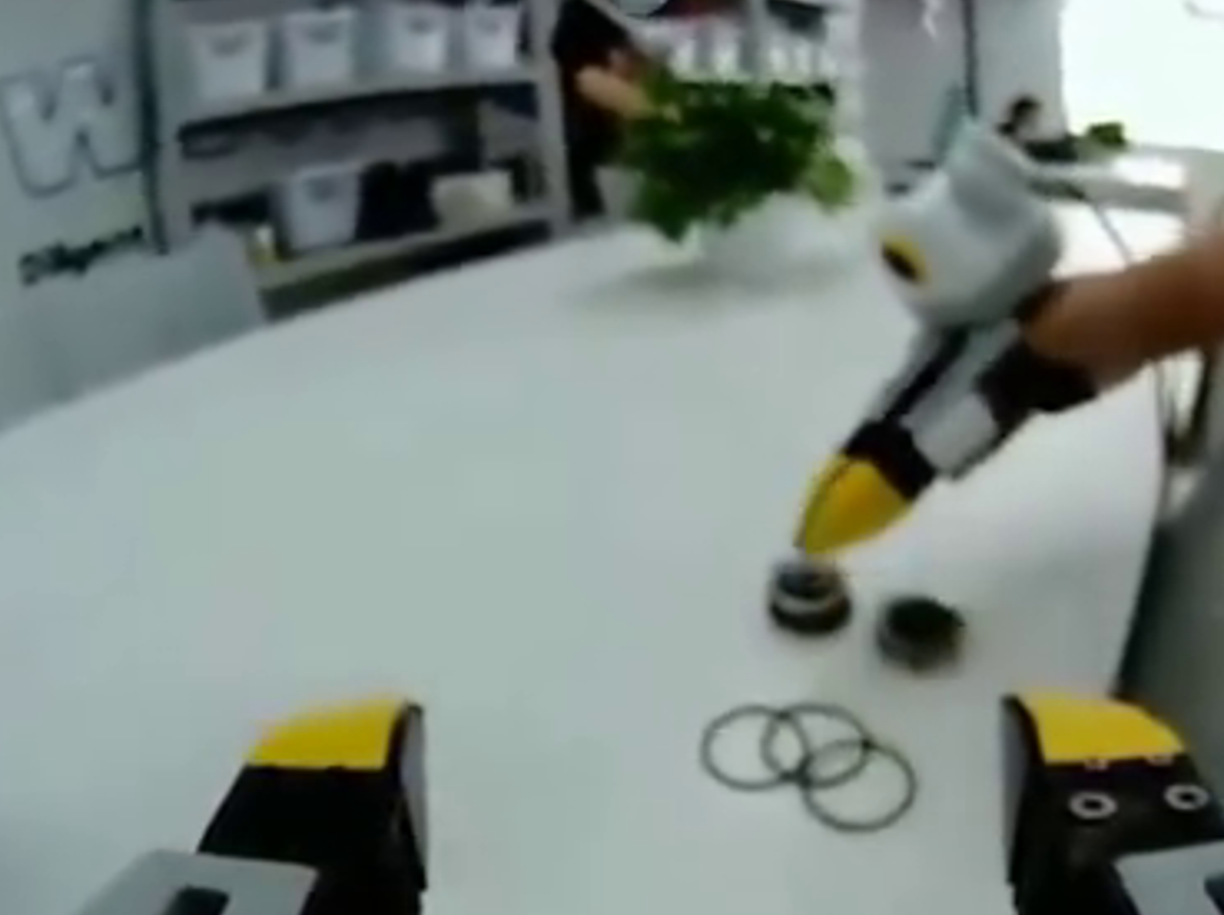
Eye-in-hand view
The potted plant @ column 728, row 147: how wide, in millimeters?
Around 326 mm, I'd say.
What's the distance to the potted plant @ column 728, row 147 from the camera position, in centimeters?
90.3 cm.
